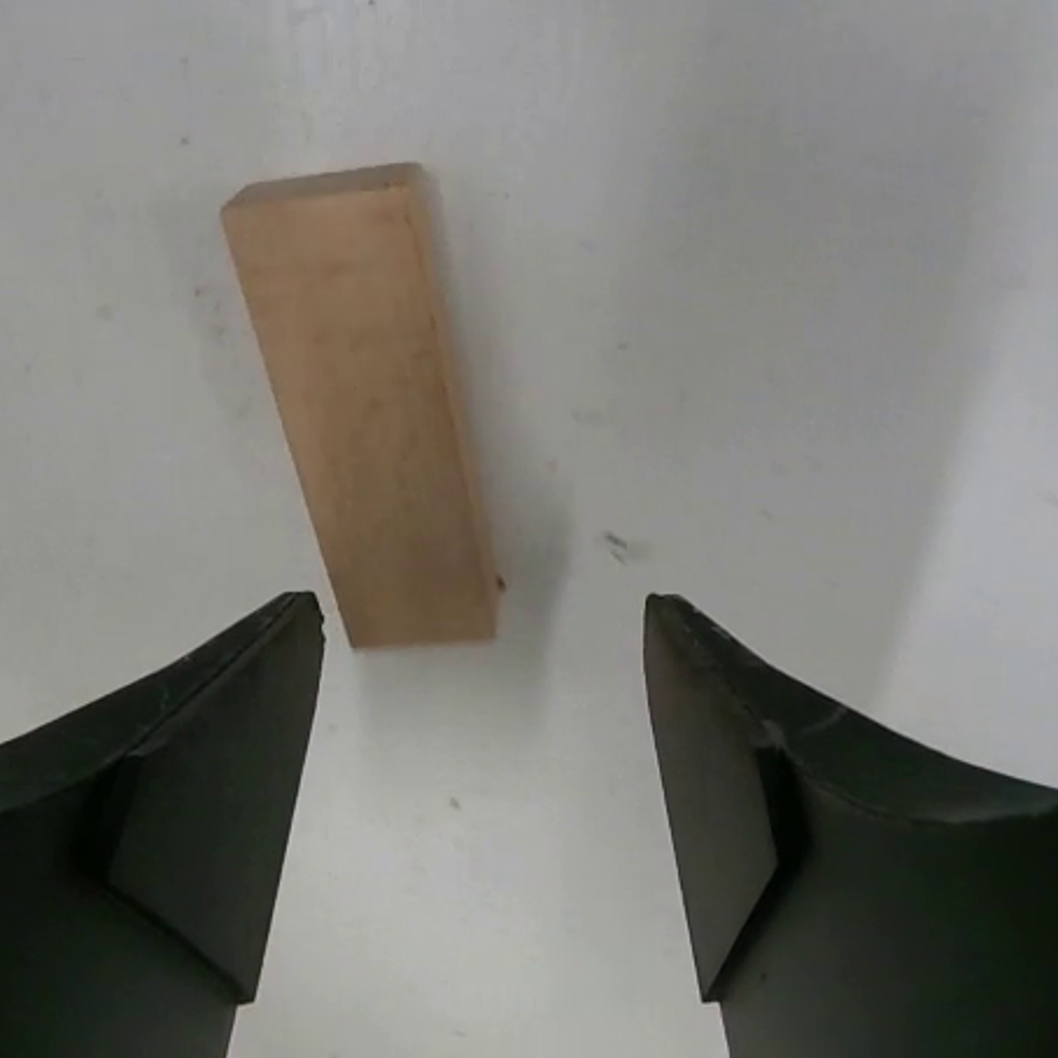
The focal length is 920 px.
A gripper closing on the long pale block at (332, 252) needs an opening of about 3.0 cm.
